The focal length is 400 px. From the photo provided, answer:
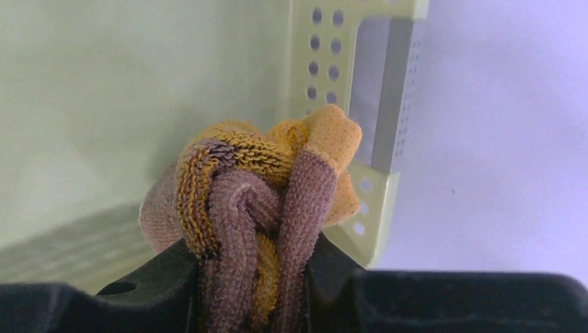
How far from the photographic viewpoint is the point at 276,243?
98 mm

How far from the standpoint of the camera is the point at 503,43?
0.683ft

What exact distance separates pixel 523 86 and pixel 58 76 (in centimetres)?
21.9

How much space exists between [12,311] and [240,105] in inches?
8.22

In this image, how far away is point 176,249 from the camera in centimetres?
9.6

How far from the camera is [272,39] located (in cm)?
23.4

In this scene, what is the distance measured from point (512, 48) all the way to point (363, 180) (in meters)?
0.103

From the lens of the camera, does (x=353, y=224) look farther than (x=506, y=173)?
Yes

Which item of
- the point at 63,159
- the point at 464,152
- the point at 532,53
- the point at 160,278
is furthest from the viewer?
the point at 464,152

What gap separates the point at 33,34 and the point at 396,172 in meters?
0.185

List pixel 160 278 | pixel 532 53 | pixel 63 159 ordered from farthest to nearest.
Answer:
pixel 532 53
pixel 63 159
pixel 160 278

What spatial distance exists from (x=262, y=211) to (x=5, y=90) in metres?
0.128

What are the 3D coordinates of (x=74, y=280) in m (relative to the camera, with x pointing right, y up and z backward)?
(-0.115, -0.060, -0.204)

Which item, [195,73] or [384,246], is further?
[384,246]

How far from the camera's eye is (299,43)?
9.36 inches

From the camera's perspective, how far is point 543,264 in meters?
0.208

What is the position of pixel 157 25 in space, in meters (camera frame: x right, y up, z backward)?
(-0.065, 0.067, -0.186)

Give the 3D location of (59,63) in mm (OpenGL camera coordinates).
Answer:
(-99, 44, -163)

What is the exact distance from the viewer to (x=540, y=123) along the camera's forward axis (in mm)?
201

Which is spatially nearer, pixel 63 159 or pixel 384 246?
pixel 63 159

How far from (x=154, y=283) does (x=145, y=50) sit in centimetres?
14.4

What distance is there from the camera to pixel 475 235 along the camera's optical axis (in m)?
0.232

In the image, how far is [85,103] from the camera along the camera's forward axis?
17.6cm
